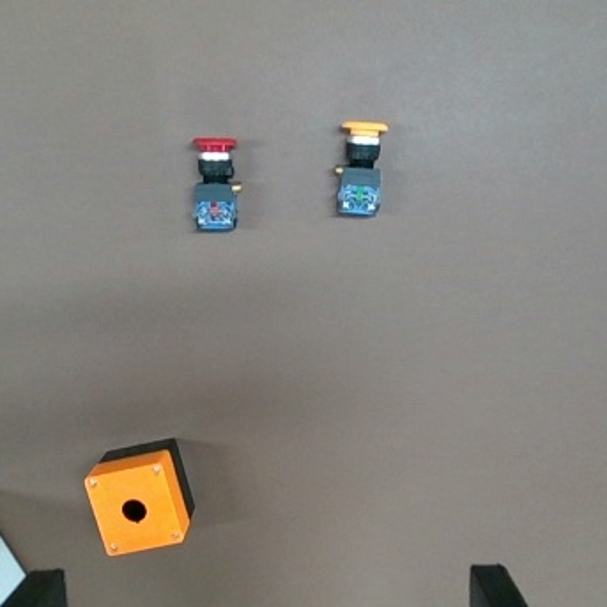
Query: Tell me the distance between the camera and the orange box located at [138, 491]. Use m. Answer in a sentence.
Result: That's 0.601 metres.
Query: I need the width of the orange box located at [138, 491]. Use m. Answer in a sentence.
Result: I'd estimate 0.086 metres.
